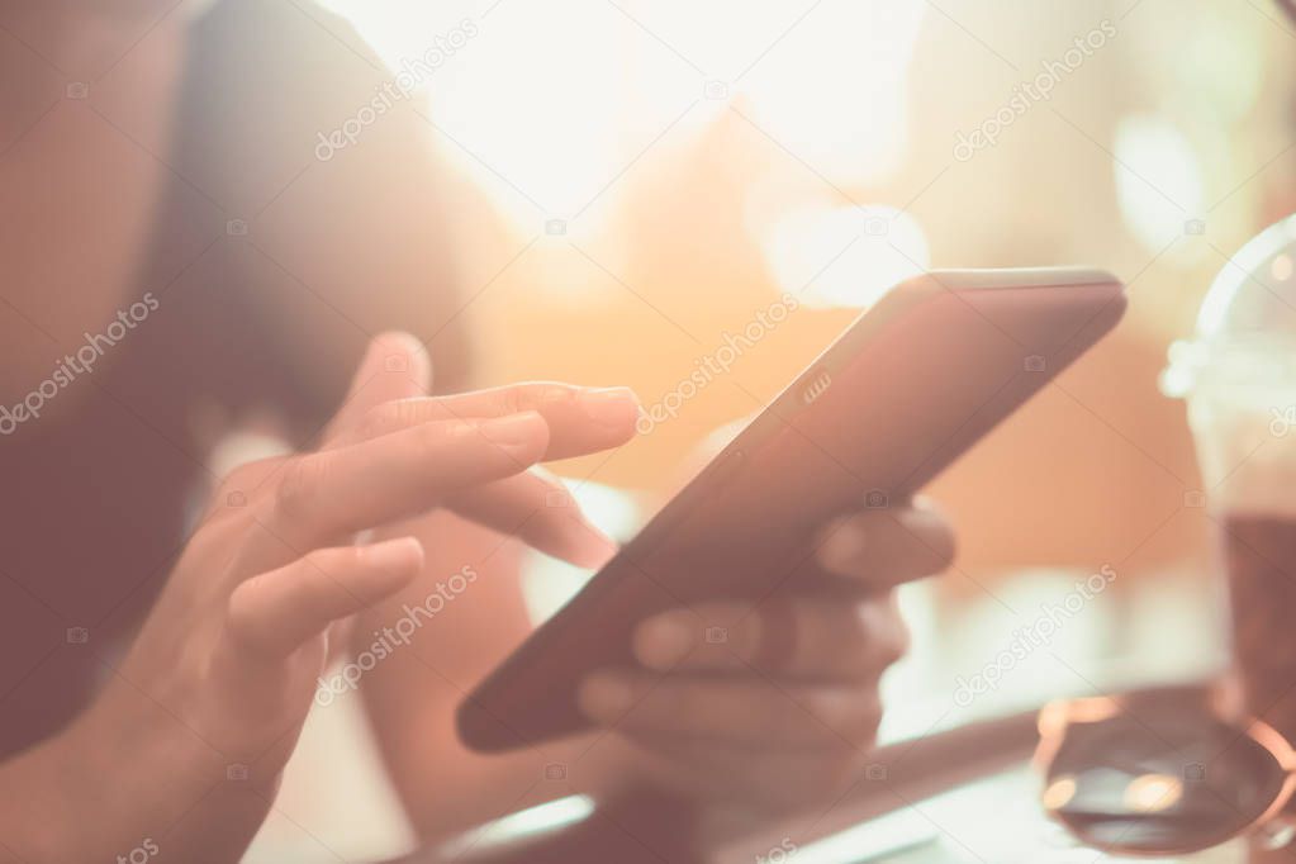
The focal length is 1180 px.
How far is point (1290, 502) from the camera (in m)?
0.295
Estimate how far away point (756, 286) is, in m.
0.319
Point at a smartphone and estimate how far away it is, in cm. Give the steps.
Pixel: (810, 470)
Edge pixels: (463, 735), (1106, 274)
Size in the image = √((1106 - 463)² + (735 - 274)²) = 791 px
Physical size ≈ 15.0 cm
Depth = focal length × physical size / size in the image = 1180 × 15.0 / 791 = 22.4 cm
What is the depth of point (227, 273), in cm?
28.8
